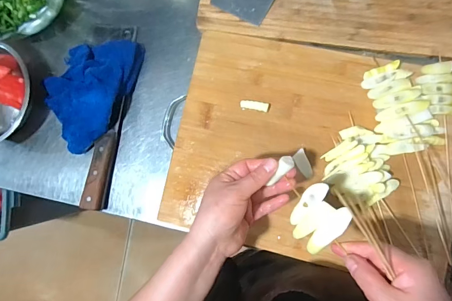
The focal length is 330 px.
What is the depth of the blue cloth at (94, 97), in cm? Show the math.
Edge pixels: (140, 44), (63, 138)
Real span ≈ 18.7 cm
Span in the image = √((140 - 63)² + (138 - 44)²) = 122 px
Depth = focal length · real span / span in the image = 330 · 18.7 / 122 = 50.6 cm
